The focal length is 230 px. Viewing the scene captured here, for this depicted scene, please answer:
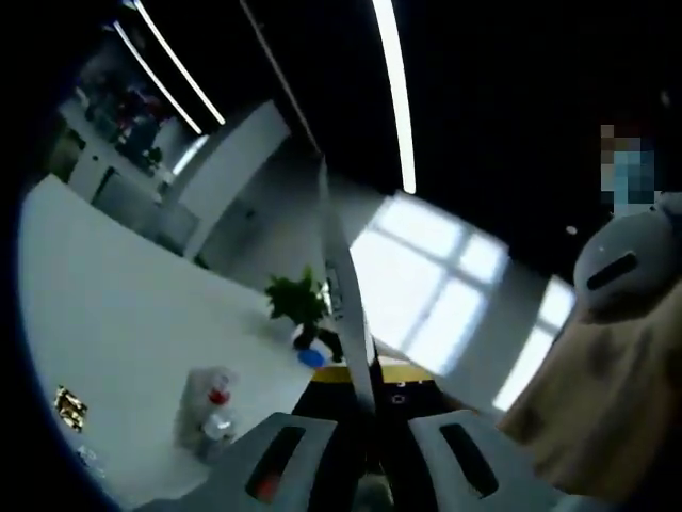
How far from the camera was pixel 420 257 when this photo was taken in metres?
2.43

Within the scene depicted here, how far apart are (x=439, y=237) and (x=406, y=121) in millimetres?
1353

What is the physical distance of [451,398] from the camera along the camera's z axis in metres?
1.92

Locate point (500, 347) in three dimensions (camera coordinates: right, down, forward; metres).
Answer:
(1.483, 0.908, 1.982)

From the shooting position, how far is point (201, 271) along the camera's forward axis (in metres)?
1.04

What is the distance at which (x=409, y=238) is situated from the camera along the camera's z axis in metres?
2.52

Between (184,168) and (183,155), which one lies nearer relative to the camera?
(184,168)

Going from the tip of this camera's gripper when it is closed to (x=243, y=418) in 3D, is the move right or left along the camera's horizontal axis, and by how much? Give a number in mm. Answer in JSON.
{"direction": "left", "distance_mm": 263}

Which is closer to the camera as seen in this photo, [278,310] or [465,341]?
[278,310]

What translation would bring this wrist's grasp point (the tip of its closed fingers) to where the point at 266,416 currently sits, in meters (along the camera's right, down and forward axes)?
(-0.235, 0.333, 0.306)

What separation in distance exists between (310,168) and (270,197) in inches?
29.07

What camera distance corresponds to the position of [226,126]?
79.66 inches

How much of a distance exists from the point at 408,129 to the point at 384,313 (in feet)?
5.87

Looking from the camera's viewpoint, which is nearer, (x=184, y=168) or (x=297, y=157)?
(x=184, y=168)

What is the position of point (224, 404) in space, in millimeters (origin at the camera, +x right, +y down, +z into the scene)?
(-217, 223, 254)

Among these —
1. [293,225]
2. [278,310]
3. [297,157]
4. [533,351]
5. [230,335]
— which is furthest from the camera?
[297,157]

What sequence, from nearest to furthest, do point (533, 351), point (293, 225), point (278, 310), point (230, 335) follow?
point (230, 335) < point (278, 310) < point (533, 351) < point (293, 225)

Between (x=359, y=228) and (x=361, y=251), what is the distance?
28.5 centimetres

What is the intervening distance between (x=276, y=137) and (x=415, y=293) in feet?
8.44

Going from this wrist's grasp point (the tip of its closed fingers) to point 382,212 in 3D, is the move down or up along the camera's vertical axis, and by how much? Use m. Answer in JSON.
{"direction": "up", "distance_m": 0.648}

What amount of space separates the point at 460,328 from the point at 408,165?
68.53 inches

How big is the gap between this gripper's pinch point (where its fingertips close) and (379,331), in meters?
2.25

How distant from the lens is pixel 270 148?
2.50m

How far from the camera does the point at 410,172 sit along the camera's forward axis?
216.6cm

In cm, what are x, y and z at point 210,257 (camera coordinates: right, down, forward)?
(-228.1, -7.4, 284.8)

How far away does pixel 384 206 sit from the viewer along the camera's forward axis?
2.70 metres

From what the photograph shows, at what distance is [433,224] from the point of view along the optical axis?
2526 millimetres
